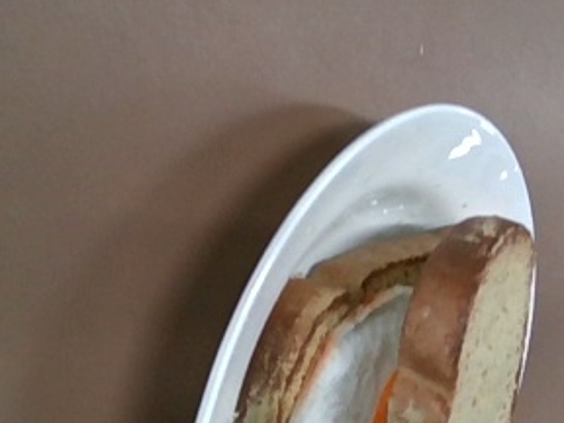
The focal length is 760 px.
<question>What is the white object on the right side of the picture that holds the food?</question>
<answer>A white dish</answer>
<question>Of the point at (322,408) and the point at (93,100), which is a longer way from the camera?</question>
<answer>point at (322,408)</answer>
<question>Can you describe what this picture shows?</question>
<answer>A shiny white dish on a brown surface holds slices of bread with brown crusts, with something white and a bit of orange between them.</answer>
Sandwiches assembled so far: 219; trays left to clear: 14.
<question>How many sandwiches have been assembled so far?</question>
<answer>So far, 219 sandwiches have been assembled.</answer>
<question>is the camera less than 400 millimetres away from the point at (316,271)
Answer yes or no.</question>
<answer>Yes.</answer>
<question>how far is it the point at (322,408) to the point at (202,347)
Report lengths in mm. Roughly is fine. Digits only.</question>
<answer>42</answer>
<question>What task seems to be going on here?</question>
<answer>Making a sandwich</answer>
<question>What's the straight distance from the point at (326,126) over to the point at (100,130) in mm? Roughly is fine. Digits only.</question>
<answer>94</answer>
